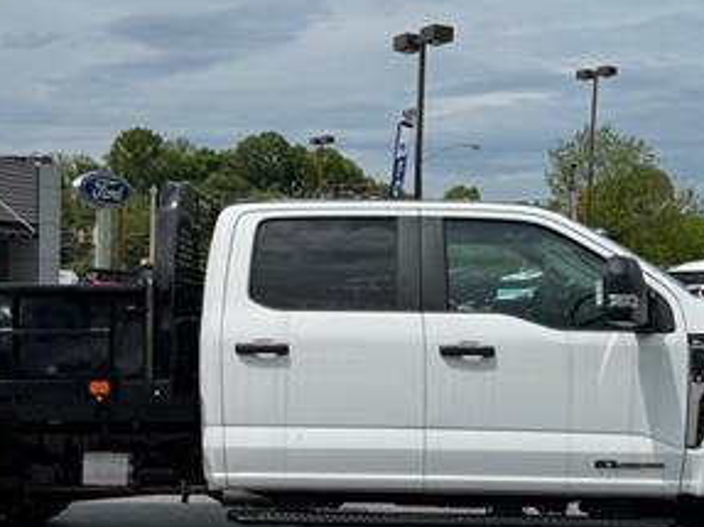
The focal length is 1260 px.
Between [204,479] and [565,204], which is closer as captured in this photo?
[204,479]

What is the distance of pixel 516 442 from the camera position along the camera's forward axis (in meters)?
6.14

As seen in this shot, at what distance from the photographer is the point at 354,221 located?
641 centimetres

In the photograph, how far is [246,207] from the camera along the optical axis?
6.54 metres

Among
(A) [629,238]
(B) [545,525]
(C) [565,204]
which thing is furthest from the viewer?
(C) [565,204]

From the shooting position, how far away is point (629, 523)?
6203mm

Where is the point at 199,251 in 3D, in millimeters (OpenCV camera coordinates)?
(-843, -66, 6965)

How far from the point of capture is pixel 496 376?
6133mm

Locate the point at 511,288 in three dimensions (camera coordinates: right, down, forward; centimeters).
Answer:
(79, 12, 627)

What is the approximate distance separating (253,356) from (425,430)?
922mm

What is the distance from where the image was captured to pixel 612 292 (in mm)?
5933

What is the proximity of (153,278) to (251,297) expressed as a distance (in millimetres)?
500

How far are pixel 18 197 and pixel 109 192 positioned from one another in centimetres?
2467

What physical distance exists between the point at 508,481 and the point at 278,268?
5.14ft

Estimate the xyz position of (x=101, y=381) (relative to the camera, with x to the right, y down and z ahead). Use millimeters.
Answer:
(-1263, 595, 6305)

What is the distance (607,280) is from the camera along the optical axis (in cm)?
595

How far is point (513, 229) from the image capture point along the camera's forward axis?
20.7 ft

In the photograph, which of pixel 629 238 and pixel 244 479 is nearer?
pixel 244 479

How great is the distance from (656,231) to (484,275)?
53.8 metres

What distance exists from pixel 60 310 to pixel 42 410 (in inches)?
20.4

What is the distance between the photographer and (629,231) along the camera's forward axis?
5697cm

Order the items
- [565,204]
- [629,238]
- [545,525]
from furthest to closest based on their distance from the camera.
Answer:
1. [565,204]
2. [629,238]
3. [545,525]

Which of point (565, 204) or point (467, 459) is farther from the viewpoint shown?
point (565, 204)
